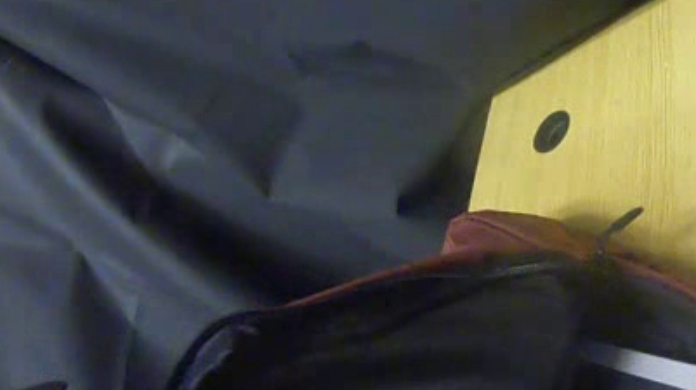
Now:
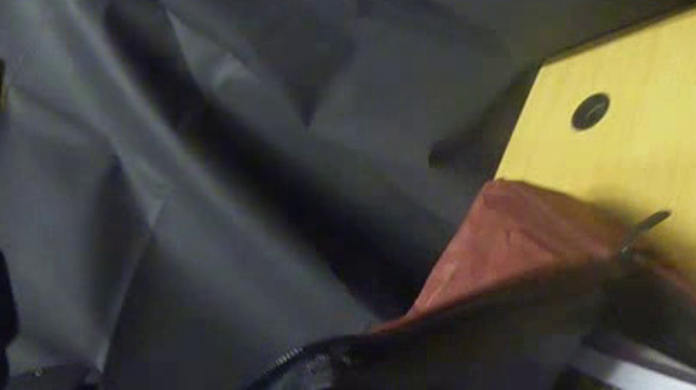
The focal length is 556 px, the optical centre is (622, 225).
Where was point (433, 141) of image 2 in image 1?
[397, 191]
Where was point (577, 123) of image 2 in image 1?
[539, 146]
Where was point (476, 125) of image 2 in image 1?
[438, 168]
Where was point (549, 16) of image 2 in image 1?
[491, 42]
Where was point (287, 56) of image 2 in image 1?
[232, 126]
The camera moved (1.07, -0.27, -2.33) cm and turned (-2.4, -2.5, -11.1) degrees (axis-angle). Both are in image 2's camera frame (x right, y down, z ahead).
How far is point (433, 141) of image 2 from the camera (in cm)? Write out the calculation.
In image 1: (397, 191)
Lens distortion: too large to triangulate
Estimated depth ≈ 67.1 cm
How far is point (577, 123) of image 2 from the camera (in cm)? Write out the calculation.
In image 1: (539, 146)
Lens distortion: too large to triangulate
Estimated depth ≈ 58.3 cm
